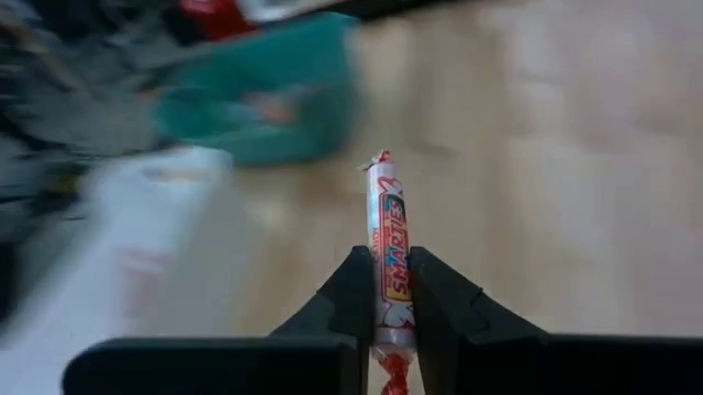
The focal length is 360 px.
Q1. What is the distance between the camera and pixel [108, 206]?
A1. 0.307 m.

Q2. From the camera, how far is the red-and-white candy roll at [389, 229]?
A2. 0.107 m.

Q3. i need the depth for pixel [6, 246]
A3. 2.174 m.

Q4. Is pixel [456, 250] less than 0.5 m out from the lens? True or false?
A4. True.

Q5. What depth would a depth sensor at the camera report for pixel [488, 47]?
A5. 0.369 m.

Q6. How far are the red-and-white candy roll at [389, 229] and pixel [276, 76] from each other?
A6. 0.376 m.

Q7. Distance of pixel [258, 311] from the lens?
A7. 0.258 m.

